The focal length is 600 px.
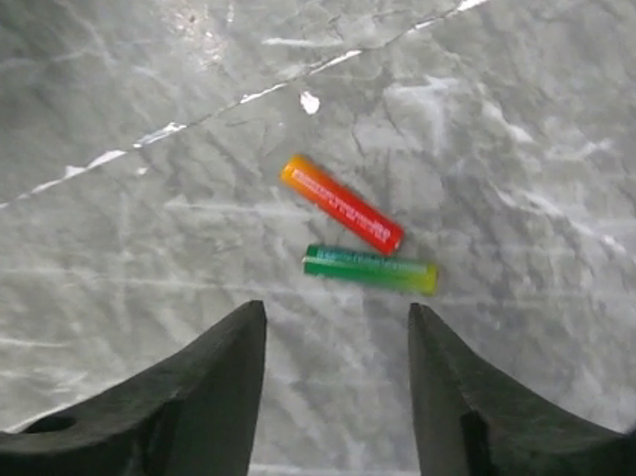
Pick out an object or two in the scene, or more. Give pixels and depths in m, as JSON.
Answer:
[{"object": "green battery", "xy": [369, 269], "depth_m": 0.196}, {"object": "red-orange battery", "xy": [339, 202], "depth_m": 0.190}]

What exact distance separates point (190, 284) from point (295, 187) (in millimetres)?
55

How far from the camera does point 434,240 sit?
19.6 cm

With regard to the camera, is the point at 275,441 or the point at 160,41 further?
the point at 275,441

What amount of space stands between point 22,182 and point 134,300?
0.056 meters

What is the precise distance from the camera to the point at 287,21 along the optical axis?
0.182 meters

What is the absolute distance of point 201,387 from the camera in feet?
0.304

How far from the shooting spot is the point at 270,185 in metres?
0.198

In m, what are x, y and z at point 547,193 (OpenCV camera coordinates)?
(0.073, -0.014, 0.185)

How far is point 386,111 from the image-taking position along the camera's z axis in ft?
0.608

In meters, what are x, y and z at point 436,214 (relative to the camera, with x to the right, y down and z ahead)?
(0.039, -0.008, 0.193)

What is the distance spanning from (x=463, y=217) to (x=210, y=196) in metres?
0.084

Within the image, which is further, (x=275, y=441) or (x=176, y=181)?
(x=275, y=441)

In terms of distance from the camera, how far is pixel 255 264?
0.208 m

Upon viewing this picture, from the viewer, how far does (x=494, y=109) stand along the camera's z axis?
18.0cm

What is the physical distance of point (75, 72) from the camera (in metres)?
0.196

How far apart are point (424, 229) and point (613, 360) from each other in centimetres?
8.1
